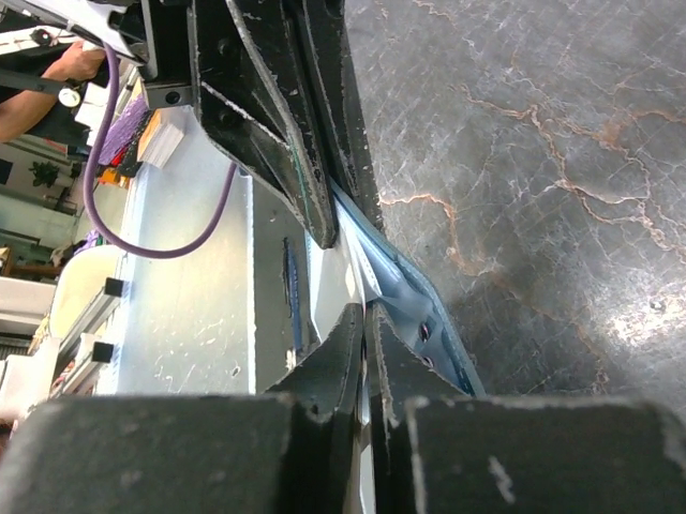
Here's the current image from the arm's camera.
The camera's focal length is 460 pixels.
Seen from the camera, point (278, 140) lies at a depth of 16.9 cm.
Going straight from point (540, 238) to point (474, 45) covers 14.0 cm.
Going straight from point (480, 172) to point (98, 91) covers 132.1 cm.
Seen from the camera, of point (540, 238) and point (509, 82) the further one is point (509, 82).
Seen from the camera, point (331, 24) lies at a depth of 15.9 cm.
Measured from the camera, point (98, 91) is 127.3 cm away.
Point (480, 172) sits 24.5 cm from the camera.
